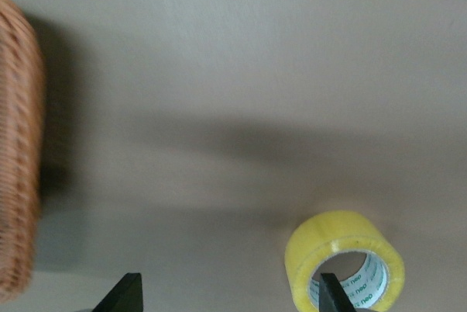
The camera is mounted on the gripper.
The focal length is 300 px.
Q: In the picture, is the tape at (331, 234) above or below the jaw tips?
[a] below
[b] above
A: b
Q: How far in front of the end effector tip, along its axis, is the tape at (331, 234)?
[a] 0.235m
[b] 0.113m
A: b
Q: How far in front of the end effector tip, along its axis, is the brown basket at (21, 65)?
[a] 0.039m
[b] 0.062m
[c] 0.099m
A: a
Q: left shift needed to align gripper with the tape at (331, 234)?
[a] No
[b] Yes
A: a
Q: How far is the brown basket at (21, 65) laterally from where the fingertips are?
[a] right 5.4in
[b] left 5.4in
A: b
